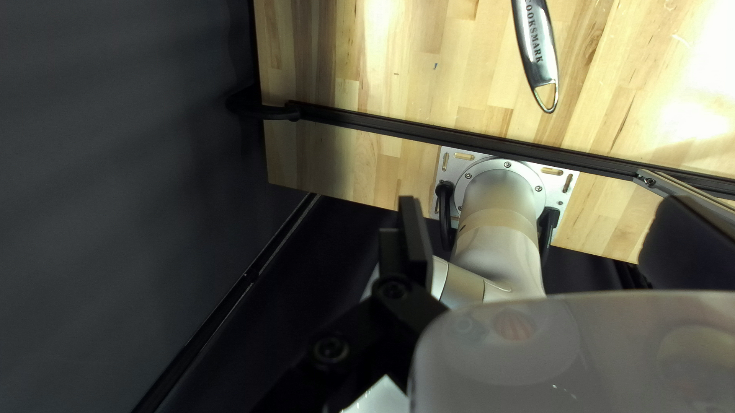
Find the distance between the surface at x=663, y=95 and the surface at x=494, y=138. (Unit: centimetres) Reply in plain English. ~19 cm
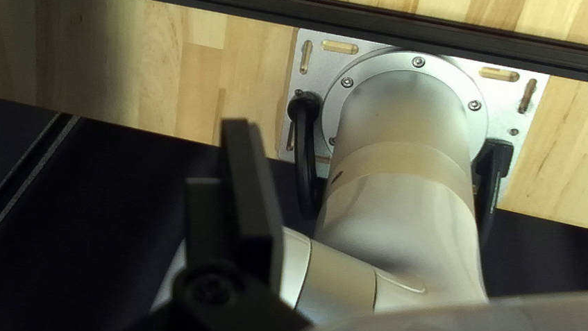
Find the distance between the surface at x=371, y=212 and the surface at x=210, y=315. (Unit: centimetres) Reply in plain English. ~34 cm
